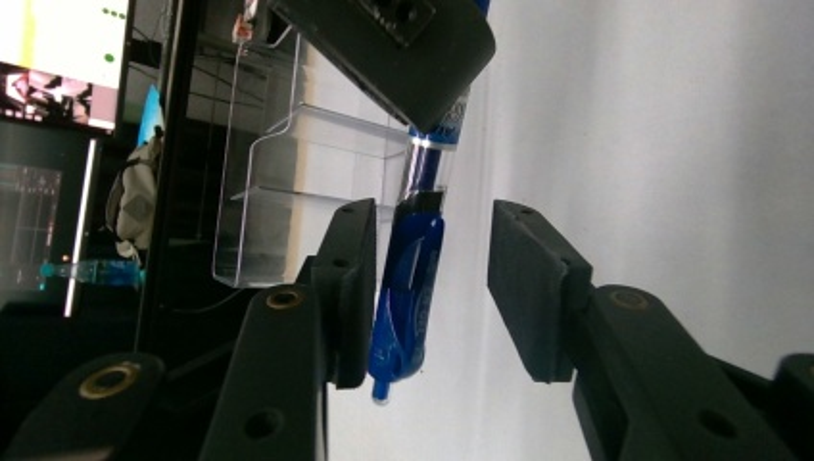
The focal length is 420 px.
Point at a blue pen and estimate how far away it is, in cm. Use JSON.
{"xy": [417, 237], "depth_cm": 10.2}
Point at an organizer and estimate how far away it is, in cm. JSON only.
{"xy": [317, 158], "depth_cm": 20.2}
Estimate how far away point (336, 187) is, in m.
0.209
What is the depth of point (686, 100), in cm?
13.1
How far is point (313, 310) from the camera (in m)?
0.065
